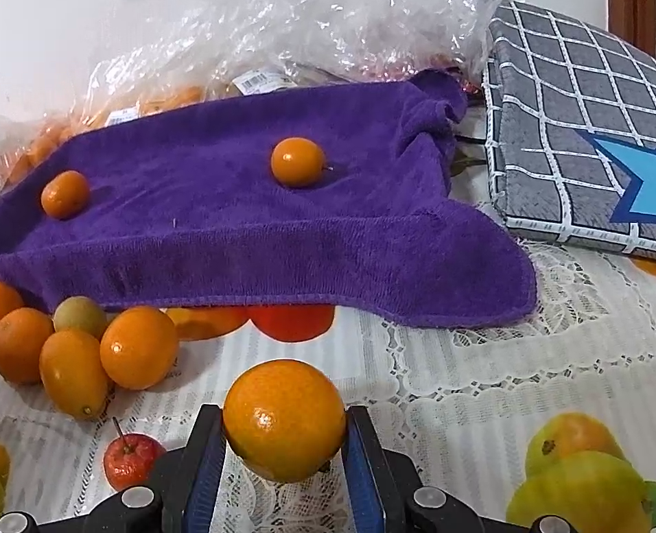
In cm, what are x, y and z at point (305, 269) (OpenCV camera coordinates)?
(-1.0, 0.1, 17.8)

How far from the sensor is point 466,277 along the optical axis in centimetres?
16.1

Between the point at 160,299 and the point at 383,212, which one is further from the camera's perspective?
the point at 383,212

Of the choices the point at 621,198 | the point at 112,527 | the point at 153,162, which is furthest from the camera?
the point at 153,162

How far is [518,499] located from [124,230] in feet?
0.872

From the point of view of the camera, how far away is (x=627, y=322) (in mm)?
155

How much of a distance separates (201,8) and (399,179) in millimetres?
349

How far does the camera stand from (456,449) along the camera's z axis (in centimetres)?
12.8

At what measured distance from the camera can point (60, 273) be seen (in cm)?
19.3

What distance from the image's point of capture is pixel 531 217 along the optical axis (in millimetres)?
193

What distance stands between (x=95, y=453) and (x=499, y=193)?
229 millimetres

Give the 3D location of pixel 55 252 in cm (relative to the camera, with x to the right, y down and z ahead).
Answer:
(-14.2, -1.0, 18.9)

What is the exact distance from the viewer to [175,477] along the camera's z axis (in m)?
0.075

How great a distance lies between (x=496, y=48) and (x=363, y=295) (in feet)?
0.877

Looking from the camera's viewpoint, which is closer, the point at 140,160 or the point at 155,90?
the point at 140,160

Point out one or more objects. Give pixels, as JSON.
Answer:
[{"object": "blue star", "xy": [639, 152]}]

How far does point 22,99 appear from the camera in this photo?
469 mm

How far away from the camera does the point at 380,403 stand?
0.147 m
